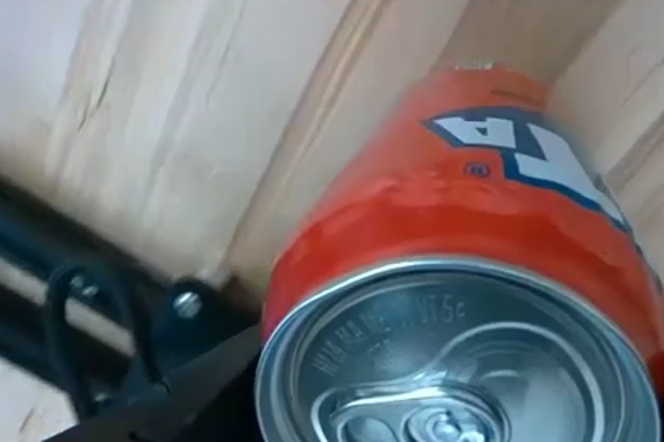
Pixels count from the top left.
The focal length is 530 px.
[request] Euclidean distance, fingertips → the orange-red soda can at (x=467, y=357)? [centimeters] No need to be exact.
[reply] 4 centimeters in a straight line.
